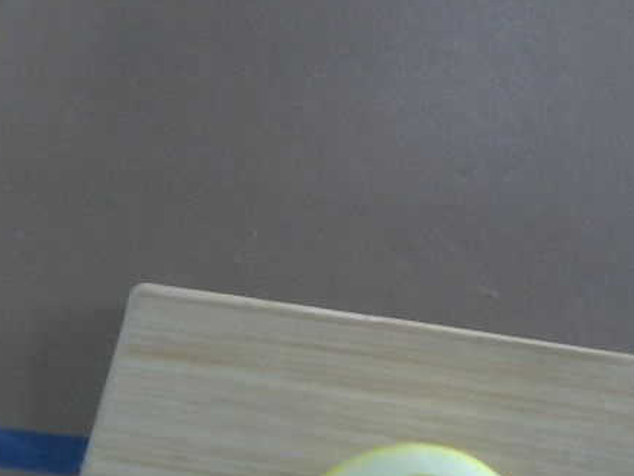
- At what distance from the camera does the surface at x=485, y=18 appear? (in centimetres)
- Somewhere near 22.9 cm.
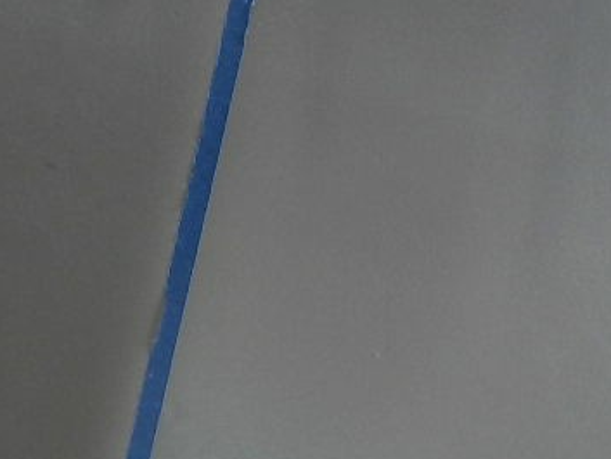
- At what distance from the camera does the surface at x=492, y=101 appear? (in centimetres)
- Somewhere near 34.2 cm.
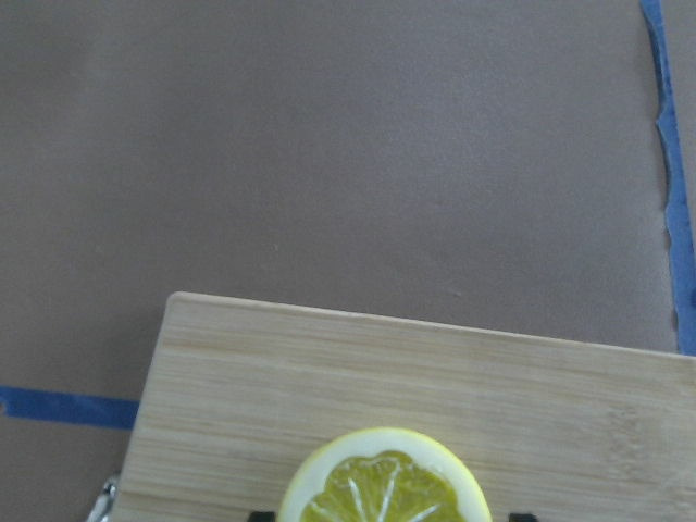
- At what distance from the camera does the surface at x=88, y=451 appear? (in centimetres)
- Somewhere near 17.4 cm.
